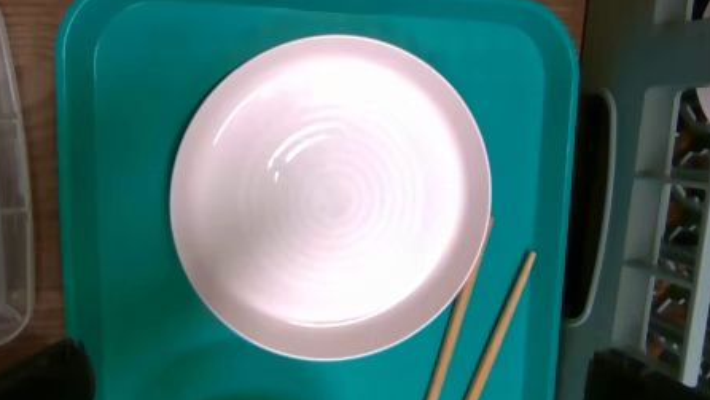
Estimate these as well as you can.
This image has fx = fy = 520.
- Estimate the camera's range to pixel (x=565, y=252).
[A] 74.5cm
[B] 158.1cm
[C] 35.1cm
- C
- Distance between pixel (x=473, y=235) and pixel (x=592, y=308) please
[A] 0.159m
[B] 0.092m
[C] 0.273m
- B
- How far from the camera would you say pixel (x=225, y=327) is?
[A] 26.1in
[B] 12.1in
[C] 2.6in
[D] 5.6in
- B
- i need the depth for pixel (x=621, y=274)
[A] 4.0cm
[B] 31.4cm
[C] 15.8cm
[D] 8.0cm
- B
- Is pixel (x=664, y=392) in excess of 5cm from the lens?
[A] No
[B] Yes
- B
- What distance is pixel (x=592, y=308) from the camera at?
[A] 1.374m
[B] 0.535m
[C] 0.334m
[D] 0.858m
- C
